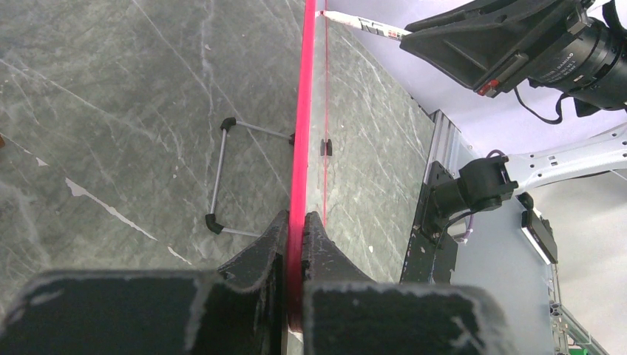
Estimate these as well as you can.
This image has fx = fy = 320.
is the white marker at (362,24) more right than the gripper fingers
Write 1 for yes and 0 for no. 1
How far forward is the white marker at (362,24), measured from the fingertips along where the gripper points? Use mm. 210
